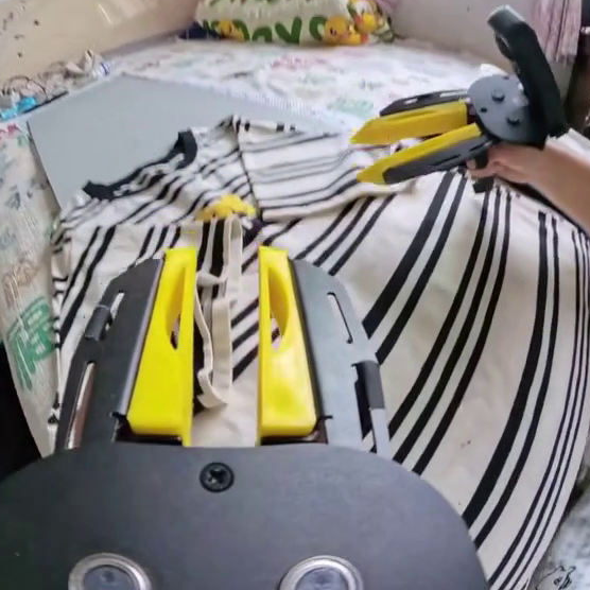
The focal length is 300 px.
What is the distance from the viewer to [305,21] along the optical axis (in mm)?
1241

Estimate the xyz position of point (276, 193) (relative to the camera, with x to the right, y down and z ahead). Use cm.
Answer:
(-2.5, -15.5, 44.2)

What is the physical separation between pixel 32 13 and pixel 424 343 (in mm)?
2885

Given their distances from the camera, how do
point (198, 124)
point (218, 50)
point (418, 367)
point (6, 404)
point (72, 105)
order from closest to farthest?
point (418, 367) → point (6, 404) → point (198, 124) → point (72, 105) → point (218, 50)

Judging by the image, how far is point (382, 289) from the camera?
1.116 ft

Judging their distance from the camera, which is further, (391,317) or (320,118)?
(320,118)

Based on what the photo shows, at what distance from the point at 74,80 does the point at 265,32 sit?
1265 millimetres

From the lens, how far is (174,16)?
1787mm

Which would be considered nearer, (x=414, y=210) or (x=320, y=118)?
(x=414, y=210)

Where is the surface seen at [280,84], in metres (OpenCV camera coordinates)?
(-0.017, -0.701, 0.845)

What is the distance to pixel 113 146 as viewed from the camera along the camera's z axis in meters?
0.594

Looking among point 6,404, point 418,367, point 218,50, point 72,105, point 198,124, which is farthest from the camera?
point 218,50

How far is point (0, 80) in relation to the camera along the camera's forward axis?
0.994 meters

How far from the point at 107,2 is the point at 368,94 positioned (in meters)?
2.449

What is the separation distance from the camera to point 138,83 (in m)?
0.973

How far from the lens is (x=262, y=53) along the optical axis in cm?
119.1

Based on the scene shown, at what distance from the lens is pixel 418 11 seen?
4.707 feet

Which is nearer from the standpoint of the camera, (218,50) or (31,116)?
(31,116)

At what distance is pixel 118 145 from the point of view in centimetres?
59.3

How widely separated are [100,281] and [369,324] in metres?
0.346

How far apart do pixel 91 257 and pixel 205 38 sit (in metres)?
2.311

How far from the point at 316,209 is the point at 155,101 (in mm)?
816

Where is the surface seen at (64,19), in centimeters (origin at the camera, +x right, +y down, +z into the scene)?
(-163.8, -205.8, 111.0)
